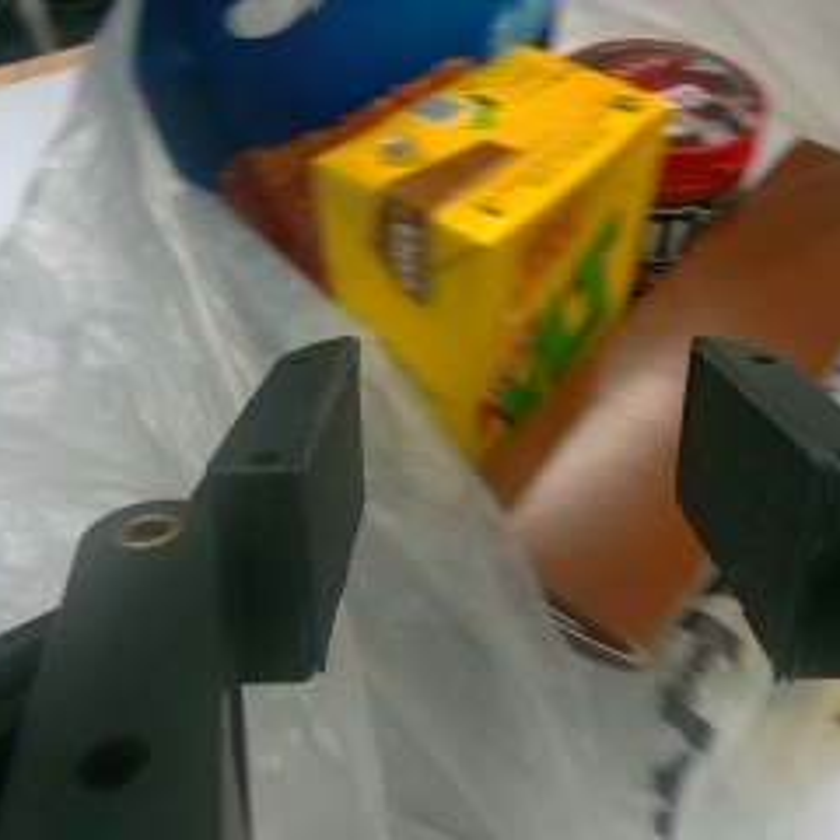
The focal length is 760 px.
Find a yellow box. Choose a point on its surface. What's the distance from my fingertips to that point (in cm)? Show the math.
Where the fingertips would meet: at (505, 387), depth ≈ 10.8 cm
Yellow box: at (512, 218), depth ≈ 12.8 cm
Ahead = object depth - fingertip depth = 12.8 - 10.8 = 2.0 cm
Right of the fingertips ≈ 0.2 cm
Down from the fingertips ≈ -2.9 cm
Straight-line distance = sqrt(ahead^2 + right^2 + down^2) = sqrt(2.0^2 + 0.2^2 + (-2.9)^2) = 3.5 cm
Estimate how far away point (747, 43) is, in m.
0.292
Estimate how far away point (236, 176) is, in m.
0.159
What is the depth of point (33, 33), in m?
1.823
